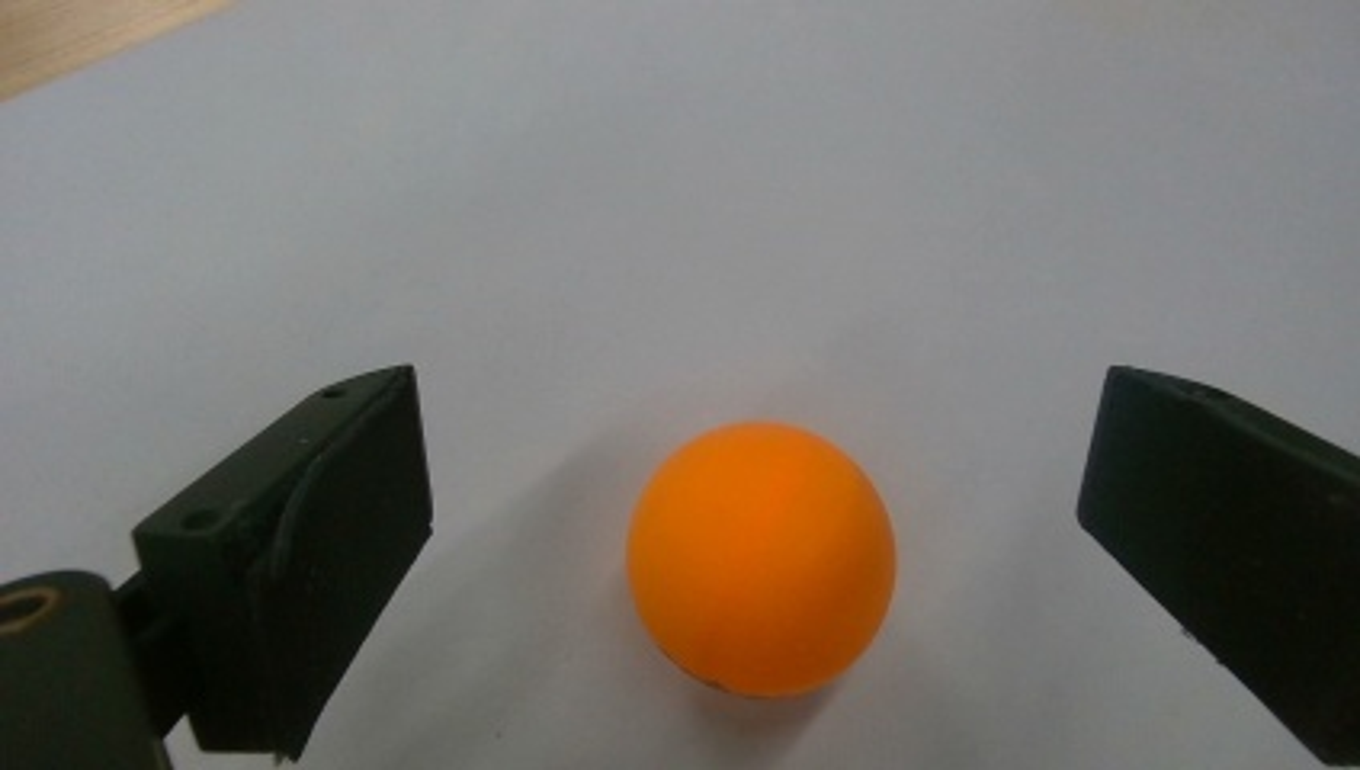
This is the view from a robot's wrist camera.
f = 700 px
Hey, how wide's the orange ball?
Roughly 38 mm.
What's the depth to the orange ball?
The depth is 90 mm.
